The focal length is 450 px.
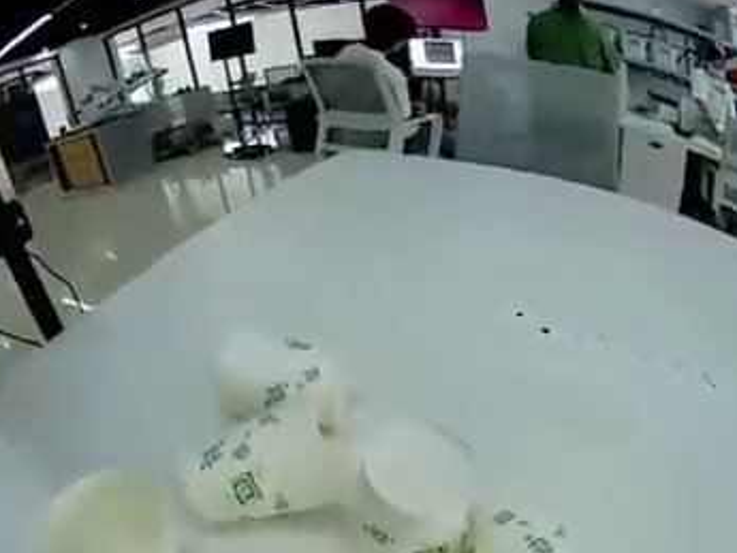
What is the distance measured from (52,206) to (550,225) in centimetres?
504.6

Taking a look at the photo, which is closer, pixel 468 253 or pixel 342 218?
pixel 468 253

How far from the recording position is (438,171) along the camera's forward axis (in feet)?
3.022

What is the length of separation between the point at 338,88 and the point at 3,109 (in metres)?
5.551

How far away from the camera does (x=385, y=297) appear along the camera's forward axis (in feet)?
1.570

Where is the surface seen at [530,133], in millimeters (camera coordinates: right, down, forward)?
(442, -394, 1105)

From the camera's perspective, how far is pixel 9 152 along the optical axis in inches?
183.73

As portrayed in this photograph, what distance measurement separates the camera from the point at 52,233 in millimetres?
3130

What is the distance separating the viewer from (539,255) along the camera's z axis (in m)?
0.576

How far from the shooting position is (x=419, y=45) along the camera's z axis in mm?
2471

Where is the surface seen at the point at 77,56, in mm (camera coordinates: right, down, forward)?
(-3778, -3514, 4973)

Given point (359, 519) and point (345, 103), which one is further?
point (345, 103)

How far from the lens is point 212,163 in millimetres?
4287

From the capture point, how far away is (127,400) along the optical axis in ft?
1.128

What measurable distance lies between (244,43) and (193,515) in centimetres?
396.4

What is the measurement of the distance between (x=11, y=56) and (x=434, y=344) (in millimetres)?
7260

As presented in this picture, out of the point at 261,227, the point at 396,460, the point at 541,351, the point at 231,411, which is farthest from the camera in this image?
the point at 261,227

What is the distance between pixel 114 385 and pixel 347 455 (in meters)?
0.238

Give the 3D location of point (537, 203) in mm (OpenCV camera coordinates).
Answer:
(303, -140, 760)

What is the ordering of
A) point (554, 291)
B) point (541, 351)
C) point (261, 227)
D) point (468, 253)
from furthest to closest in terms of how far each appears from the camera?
point (261, 227)
point (468, 253)
point (554, 291)
point (541, 351)

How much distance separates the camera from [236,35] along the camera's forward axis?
3.409 metres

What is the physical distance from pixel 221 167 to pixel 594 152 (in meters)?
3.676
